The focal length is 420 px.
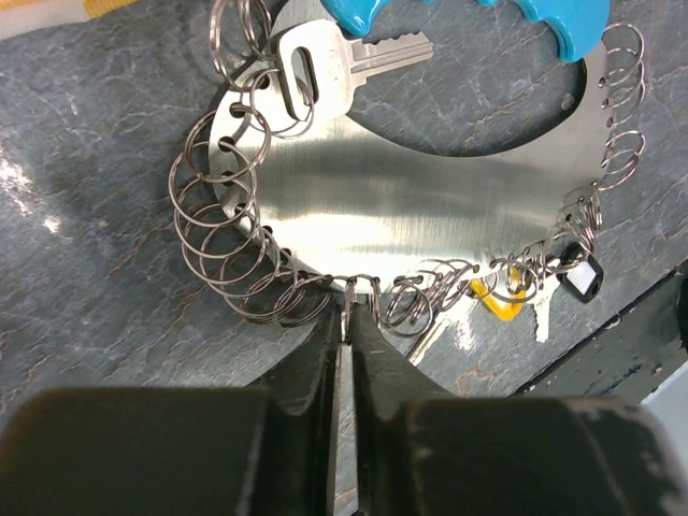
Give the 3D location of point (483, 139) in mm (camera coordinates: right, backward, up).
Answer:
(49, -156, 44)

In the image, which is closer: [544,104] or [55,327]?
[55,327]

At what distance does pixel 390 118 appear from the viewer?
0.134m

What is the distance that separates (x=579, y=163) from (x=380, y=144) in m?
0.104

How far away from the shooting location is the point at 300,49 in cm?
11.1

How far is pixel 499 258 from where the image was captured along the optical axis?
18.0 cm

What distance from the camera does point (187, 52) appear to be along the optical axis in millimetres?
101

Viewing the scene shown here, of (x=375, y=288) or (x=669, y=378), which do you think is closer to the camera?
(x=375, y=288)

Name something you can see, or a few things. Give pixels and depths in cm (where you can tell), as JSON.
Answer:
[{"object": "keys", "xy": [323, 70], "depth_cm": 11.4}, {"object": "keyring", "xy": [376, 204]}, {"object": "table", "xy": [86, 215], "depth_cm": 10.4}]

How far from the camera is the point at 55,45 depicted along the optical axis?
8.9 centimetres

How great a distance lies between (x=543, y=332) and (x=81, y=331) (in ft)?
0.698

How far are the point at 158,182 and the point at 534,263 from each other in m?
0.162

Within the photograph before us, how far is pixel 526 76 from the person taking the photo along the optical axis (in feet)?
0.505

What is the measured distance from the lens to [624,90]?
0.184m

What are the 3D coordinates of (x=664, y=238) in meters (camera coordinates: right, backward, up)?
(0.193, -0.256, 0.013)

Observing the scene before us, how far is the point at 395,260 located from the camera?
154 millimetres

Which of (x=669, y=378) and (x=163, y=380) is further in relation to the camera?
(x=669, y=378)

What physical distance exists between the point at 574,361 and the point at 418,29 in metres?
0.221
